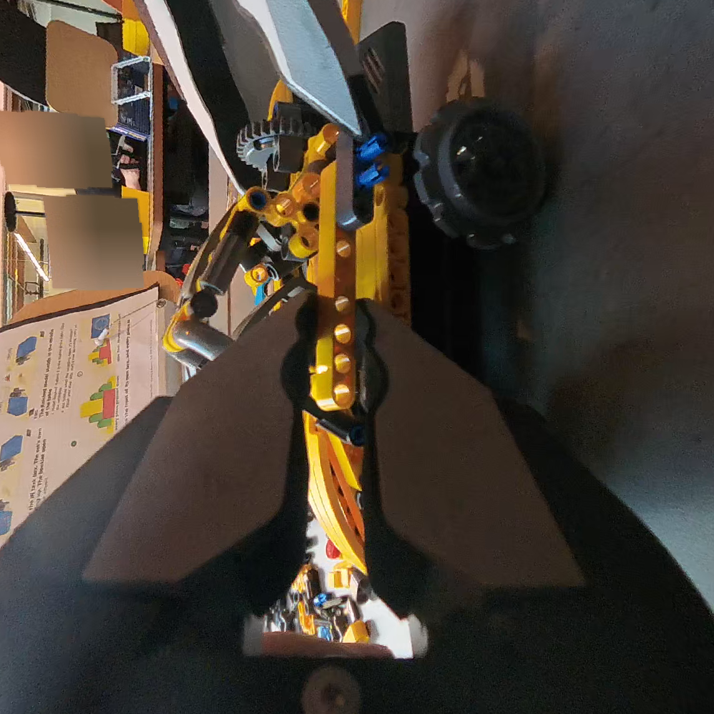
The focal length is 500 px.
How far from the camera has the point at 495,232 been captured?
13.4 cm

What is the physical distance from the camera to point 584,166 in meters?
0.131

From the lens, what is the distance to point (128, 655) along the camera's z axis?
56 mm

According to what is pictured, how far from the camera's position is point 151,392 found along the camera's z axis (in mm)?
548

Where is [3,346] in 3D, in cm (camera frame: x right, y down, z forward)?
(-44.6, -1.5, 61.5)

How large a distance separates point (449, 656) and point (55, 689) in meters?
0.043

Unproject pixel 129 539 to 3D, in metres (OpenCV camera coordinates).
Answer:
(-0.032, 0.025, 0.069)

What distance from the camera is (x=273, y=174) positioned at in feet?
0.571

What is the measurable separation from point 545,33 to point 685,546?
0.447ft

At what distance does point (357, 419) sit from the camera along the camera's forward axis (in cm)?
14.0

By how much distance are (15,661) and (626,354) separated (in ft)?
0.411

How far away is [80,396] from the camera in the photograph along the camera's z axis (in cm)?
56.4

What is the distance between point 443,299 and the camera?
0.505 feet

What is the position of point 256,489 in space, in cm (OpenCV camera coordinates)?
(-1.6, 2.0, 7.6)

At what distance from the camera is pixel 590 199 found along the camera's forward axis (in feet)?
0.425
